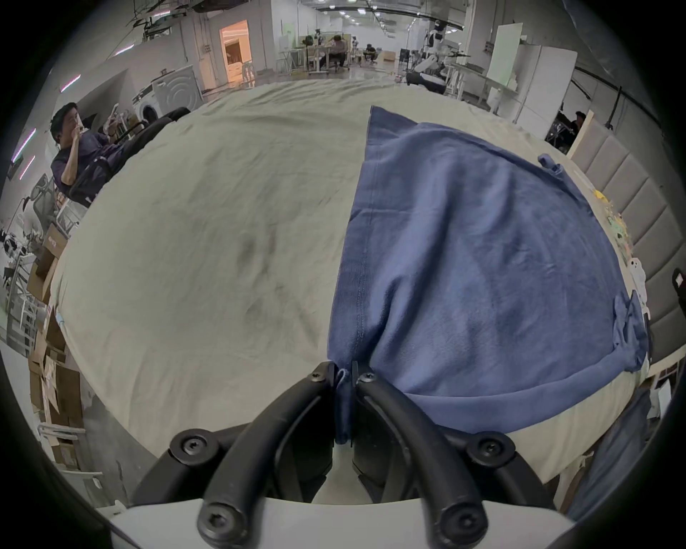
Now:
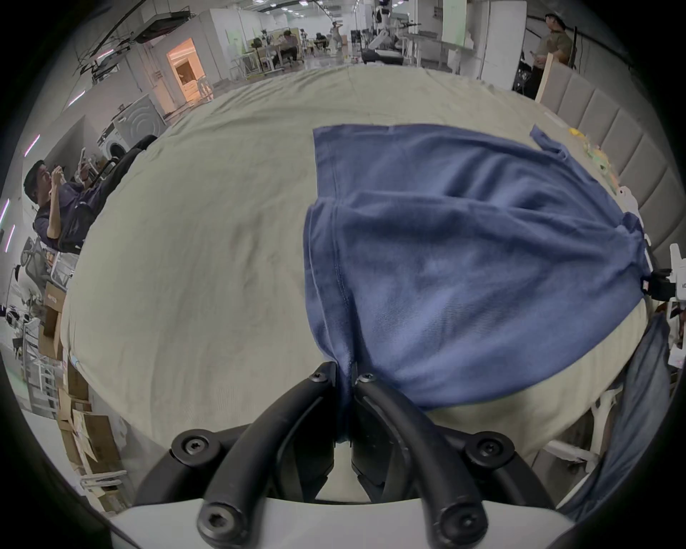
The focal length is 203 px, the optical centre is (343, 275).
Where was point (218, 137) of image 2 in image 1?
[250, 129]
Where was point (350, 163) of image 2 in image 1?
[378, 196]
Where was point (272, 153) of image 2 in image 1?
[301, 164]
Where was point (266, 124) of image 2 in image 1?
[301, 129]
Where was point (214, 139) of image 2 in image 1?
[246, 131]
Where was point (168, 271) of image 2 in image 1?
[171, 262]
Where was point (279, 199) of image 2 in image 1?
[299, 219]
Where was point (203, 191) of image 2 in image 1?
[222, 186]
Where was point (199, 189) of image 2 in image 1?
[219, 183]
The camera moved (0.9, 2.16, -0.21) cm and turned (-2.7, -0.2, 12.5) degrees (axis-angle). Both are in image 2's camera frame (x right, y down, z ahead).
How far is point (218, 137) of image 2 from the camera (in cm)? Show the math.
In image 1: (250, 129)
Lens distortion: too large to triangulate
Estimated depth ≈ 27.1 cm
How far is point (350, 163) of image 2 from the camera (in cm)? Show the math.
In image 1: (378, 196)
Lens distortion: too large to triangulate
Estimated depth ≈ 18.1 cm
